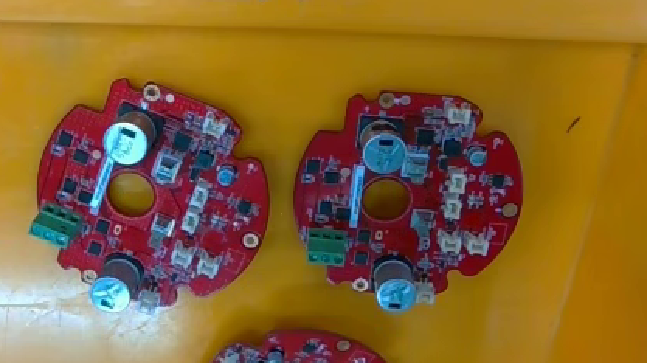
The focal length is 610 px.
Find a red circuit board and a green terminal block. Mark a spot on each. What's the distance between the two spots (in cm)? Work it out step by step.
Red circuit board: pixel (231, 225), depth ≈ 23.9 cm
Green terminal block: pixel (56, 225), depth ≈ 23.8 cm
Gap in the image plane ≈ 6.8 cm
Depth gap = 23.9 - 23.8 = 0.1 cm
Straight-line distance = sqrt(gap in the image plane^2 + depth gap^2) = sqrt(6.8^2 + 0.1^2) = 6.8 cm
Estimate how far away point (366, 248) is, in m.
0.256
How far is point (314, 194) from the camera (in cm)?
24.9
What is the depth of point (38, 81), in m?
0.227
